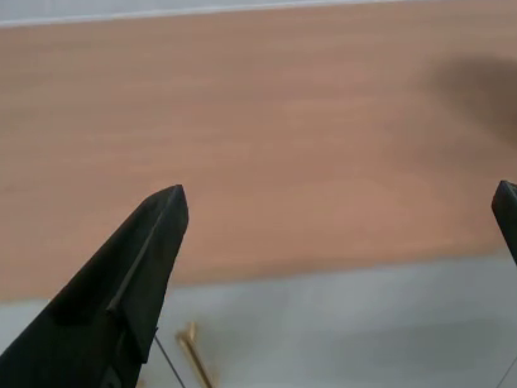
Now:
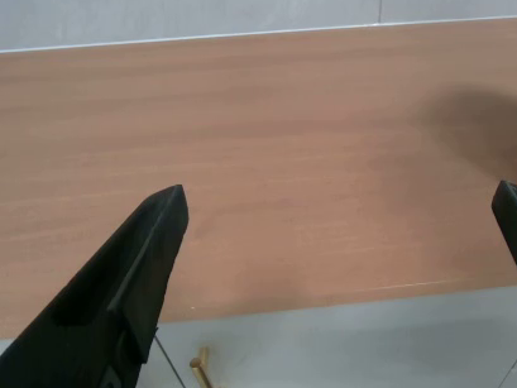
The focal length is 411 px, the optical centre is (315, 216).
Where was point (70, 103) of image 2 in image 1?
[57, 72]
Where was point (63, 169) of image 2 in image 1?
[48, 136]
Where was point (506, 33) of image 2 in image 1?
[513, 5]
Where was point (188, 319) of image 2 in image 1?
[179, 285]
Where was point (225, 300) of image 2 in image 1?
[218, 264]
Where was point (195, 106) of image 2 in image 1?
[189, 75]
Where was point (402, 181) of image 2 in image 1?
[408, 145]
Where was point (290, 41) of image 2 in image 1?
[288, 13]
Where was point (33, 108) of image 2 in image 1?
[18, 77]
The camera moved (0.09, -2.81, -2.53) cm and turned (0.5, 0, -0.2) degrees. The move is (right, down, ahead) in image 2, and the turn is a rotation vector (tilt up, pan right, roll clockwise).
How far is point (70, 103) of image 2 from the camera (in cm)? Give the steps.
Match in image 1: (57, 72)
Lens distortion: too large to triangulate
Depth by eye ≈ 53.2 cm
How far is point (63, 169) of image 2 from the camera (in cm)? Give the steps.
Match in image 1: (48, 136)
Lens distortion: too large to triangulate
Depth by eye ≈ 43.0 cm
